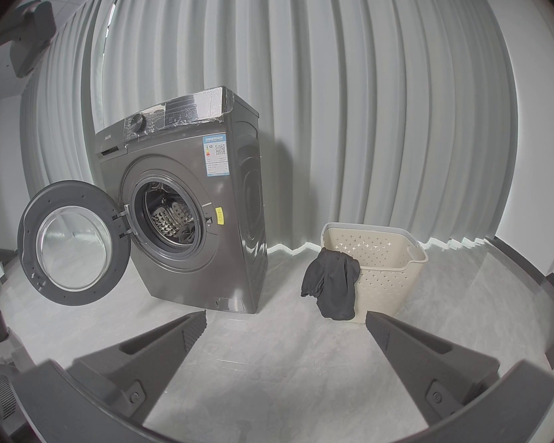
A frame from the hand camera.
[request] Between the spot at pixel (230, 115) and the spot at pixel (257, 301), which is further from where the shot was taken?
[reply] the spot at pixel (257, 301)
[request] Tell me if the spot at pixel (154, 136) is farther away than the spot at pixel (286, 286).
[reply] no
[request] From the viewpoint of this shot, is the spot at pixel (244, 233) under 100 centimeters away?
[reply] yes
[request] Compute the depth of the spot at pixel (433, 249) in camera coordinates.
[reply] 105.8 centimeters
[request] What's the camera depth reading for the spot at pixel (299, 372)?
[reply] 46.8 centimeters
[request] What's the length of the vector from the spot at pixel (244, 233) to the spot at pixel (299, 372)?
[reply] 52.6 centimeters
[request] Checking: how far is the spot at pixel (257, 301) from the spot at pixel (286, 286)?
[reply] 19.5 centimeters
